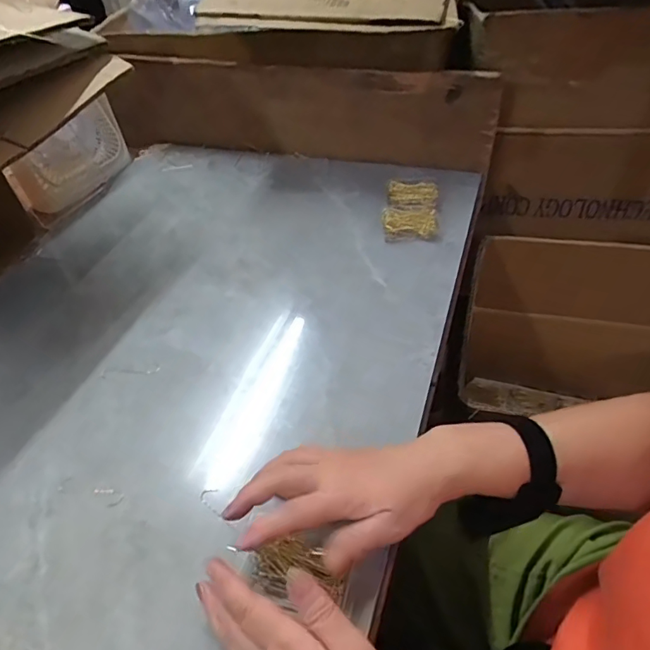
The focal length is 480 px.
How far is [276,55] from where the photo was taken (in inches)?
30.57

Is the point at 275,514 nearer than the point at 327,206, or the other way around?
the point at 275,514

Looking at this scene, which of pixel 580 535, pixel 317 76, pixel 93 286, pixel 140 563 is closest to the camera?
pixel 140 563

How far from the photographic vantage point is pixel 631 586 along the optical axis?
28.2cm

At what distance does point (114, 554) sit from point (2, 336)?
345mm

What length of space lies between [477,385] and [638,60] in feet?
1.942

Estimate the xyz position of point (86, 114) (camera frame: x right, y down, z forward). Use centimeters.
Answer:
(-40.5, -35.9, 82.2)

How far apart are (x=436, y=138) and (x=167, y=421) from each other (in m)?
0.574

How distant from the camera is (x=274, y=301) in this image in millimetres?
596

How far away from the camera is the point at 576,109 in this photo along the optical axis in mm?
713

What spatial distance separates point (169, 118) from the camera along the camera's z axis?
91.2 cm

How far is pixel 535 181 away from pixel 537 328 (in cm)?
25.9

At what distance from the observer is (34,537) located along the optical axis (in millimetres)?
409

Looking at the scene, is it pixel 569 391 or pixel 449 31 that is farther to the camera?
pixel 569 391

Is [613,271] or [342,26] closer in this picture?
[342,26]

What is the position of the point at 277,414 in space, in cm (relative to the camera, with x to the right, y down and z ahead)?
(-4.6, 8.7, 46.8)

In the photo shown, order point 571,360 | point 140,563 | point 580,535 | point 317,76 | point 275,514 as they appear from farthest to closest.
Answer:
point 571,360
point 317,76
point 580,535
point 140,563
point 275,514

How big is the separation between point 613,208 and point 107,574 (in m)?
0.848

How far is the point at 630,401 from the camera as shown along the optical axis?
379 mm

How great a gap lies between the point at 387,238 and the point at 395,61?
0.968 ft

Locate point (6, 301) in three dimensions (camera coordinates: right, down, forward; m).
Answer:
(-0.417, -0.031, 0.632)

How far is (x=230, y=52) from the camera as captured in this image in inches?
31.58

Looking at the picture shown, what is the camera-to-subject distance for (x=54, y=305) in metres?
0.619
